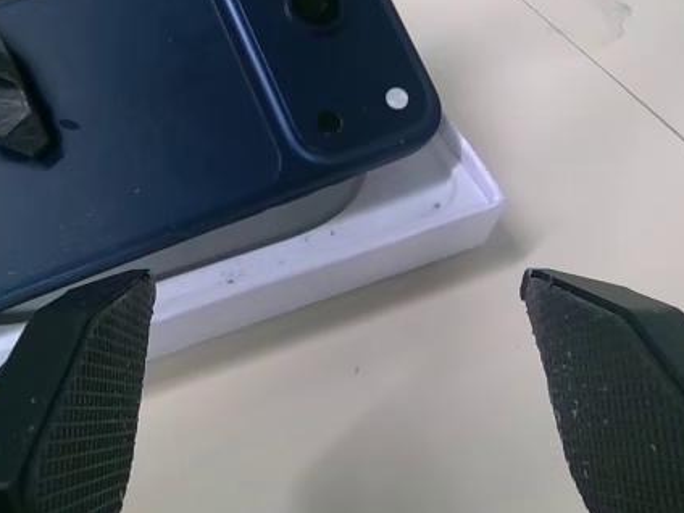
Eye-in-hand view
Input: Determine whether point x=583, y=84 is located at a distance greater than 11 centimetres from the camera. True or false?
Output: True
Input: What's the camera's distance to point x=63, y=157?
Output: 14.2 centimetres
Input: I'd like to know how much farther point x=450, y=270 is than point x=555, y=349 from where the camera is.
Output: 8.9 centimetres
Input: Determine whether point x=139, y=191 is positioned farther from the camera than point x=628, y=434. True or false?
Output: True
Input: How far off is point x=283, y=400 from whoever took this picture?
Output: 15.7 centimetres
